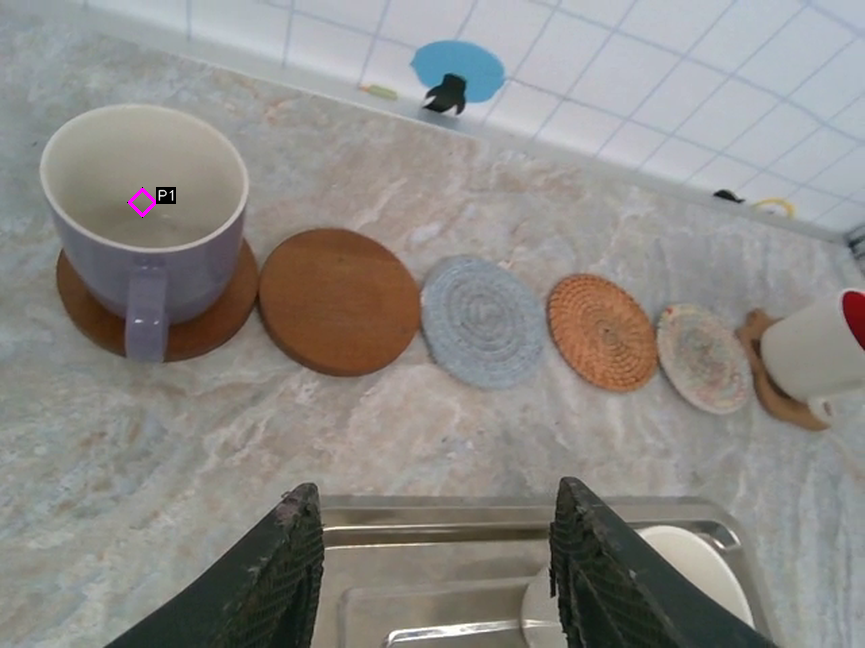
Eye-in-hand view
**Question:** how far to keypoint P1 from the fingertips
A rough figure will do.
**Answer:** Estimated at 29cm.

